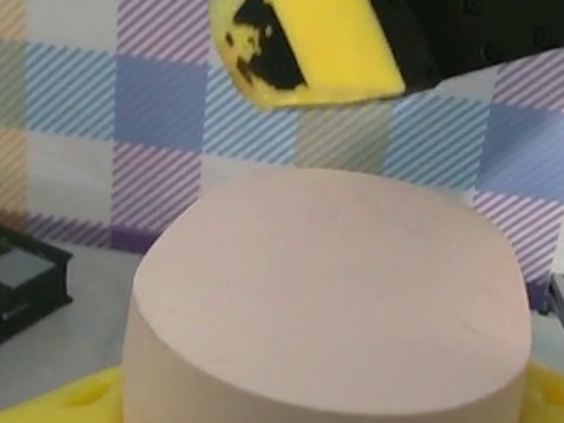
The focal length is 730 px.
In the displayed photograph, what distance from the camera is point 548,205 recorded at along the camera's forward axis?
0.687m

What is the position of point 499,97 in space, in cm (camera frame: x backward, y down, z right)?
(-65.1, -10.4, 20.0)

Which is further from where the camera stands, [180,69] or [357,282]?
[180,69]

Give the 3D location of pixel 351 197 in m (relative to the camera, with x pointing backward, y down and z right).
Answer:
(-0.091, -0.002, 0.009)

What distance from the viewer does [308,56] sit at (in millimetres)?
173

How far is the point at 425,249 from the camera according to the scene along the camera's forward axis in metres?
0.080

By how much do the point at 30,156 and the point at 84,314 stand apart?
0.225 meters

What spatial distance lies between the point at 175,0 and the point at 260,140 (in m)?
0.152

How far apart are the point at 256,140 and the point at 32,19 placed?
23.8cm

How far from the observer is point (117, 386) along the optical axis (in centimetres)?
8.0

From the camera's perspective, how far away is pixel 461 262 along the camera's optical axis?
0.256 feet

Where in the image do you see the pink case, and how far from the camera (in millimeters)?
[327, 362], 60 millimeters

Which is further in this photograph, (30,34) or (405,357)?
(30,34)

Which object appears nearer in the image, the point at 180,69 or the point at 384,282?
the point at 384,282

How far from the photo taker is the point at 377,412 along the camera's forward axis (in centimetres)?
5.5

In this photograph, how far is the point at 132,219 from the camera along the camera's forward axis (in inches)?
29.47

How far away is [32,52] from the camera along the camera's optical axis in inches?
27.15

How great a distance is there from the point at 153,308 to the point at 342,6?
137 millimetres
